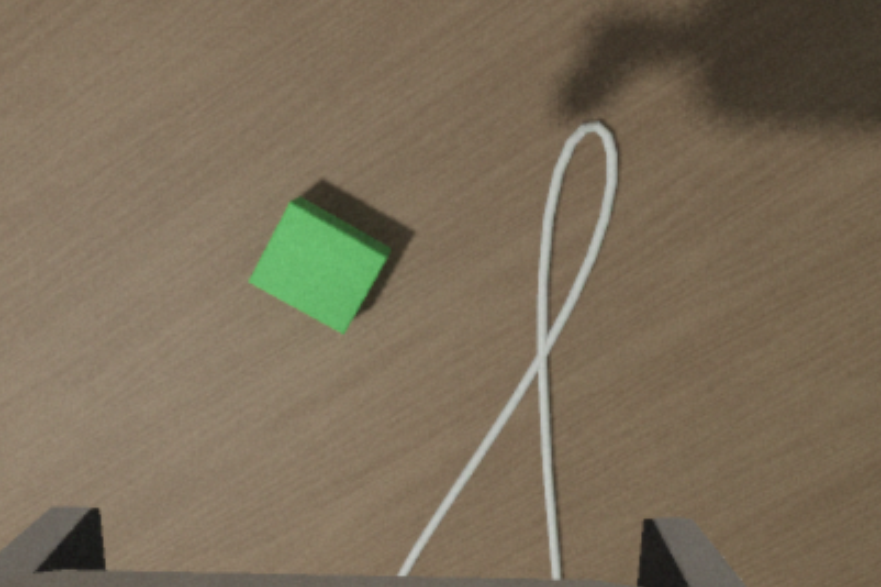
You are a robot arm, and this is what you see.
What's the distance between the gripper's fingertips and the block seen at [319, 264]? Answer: approx. 18.7 cm
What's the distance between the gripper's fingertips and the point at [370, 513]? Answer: approx. 23.0 cm
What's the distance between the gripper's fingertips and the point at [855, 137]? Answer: approx. 27.7 cm
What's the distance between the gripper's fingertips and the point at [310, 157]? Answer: approx. 21.5 cm
